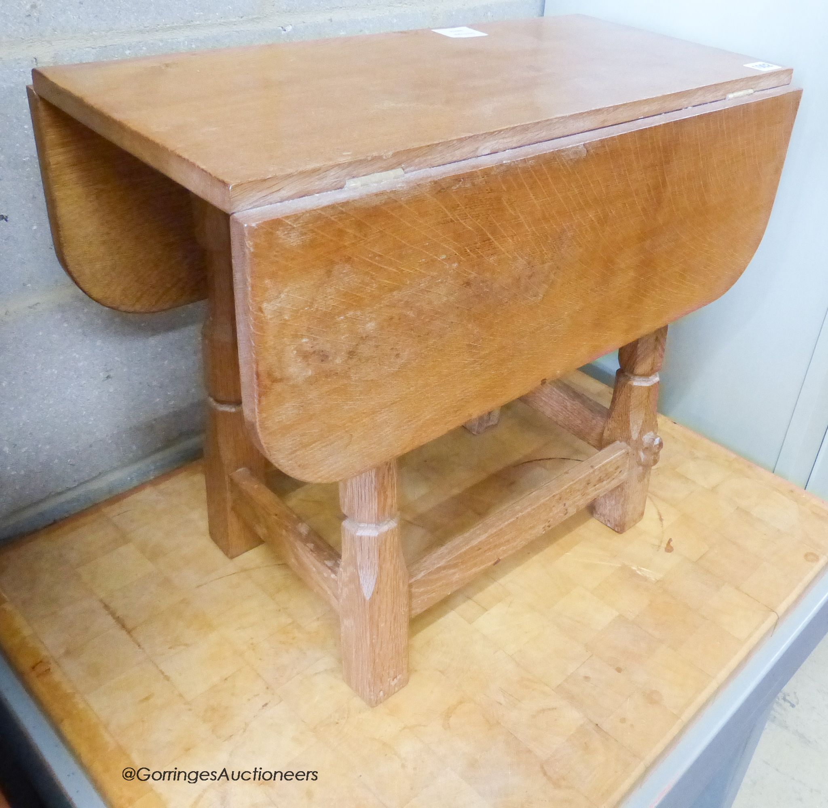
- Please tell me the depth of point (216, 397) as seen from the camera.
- approx. 1.260m
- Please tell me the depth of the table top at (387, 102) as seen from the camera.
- approx. 1.059m
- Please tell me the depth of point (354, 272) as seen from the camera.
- approx. 0.935m
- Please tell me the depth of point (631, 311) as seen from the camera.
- approx. 1.169m
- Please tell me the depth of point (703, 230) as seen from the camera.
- approx. 1.185m
